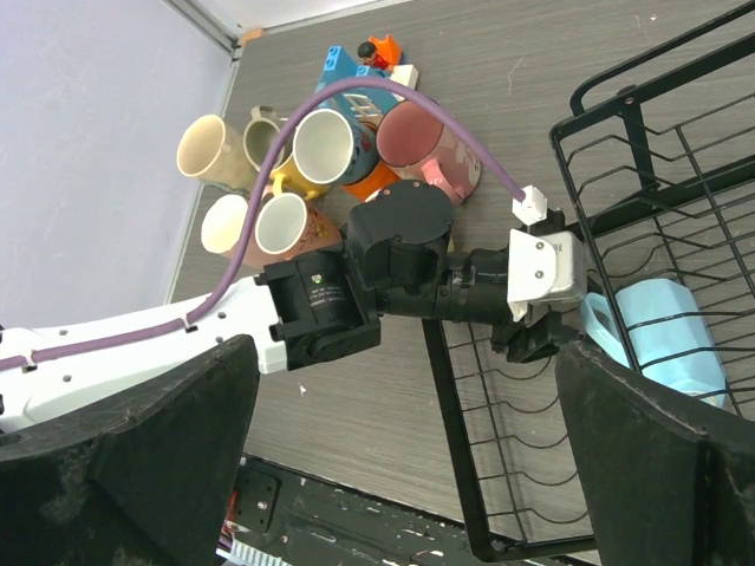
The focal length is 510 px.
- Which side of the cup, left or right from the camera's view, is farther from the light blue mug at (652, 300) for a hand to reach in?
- Left
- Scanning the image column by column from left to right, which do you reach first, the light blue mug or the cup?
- The cup
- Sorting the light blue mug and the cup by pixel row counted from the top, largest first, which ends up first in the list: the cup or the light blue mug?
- The light blue mug
